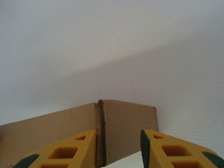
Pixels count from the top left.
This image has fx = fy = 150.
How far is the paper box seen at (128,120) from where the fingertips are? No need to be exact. 2 cm
